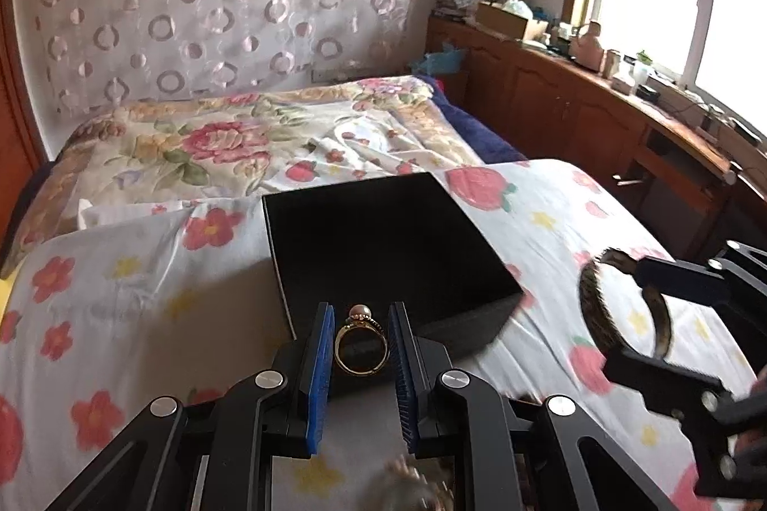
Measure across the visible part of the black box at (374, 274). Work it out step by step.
Physical size ≈ 13.5 cm
Opposite edges: (280, 288), (497, 256)
Apparent size = √((497 − 280)² + (288 − 256)²) = 219 px
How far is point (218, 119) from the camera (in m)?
1.060
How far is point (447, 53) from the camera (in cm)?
166.7
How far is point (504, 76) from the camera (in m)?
1.531
